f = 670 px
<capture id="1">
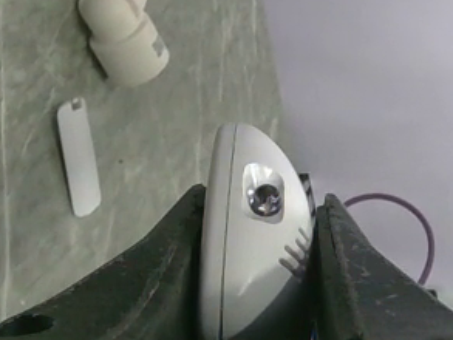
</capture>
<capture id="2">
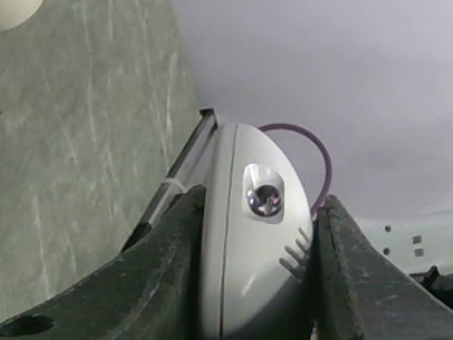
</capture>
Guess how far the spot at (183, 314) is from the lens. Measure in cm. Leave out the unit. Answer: 9.9
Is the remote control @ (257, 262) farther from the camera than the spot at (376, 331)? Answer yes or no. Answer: yes
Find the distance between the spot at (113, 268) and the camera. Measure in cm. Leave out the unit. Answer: 10.2
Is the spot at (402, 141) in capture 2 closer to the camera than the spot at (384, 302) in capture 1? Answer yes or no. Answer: no
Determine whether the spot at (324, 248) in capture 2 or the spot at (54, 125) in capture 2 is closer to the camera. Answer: spot at (324, 248) in capture 2
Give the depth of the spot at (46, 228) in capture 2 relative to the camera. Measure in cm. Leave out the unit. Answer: 41.3
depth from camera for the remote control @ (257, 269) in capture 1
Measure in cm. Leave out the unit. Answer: 10.7
